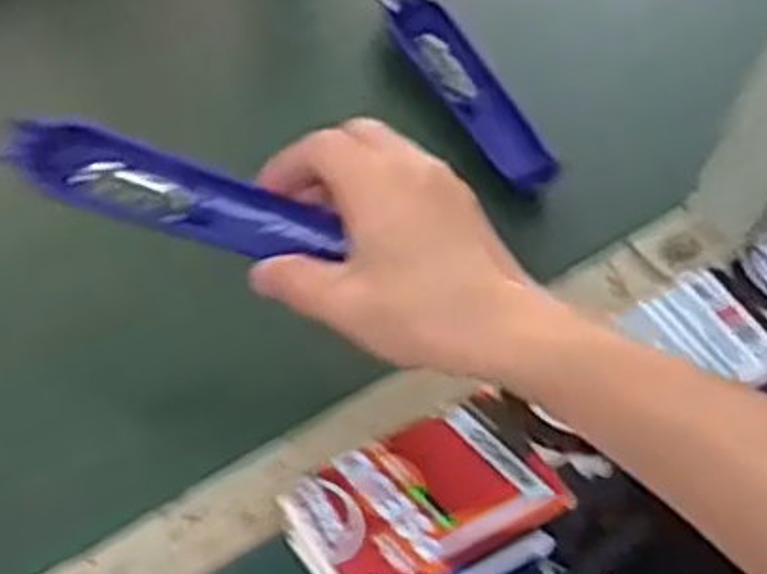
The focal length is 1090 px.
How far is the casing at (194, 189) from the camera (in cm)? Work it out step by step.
Endpoints: (6, 139), (346, 254)
Physical size ≈ 16.5 cm
Size in pixels = √((346 − 6)² + (254 − 139)²) = 359 px
Distance from the camera = focal length × physical size / size in pixels = 1090 × 16.5 / 359 = 50.1 cm
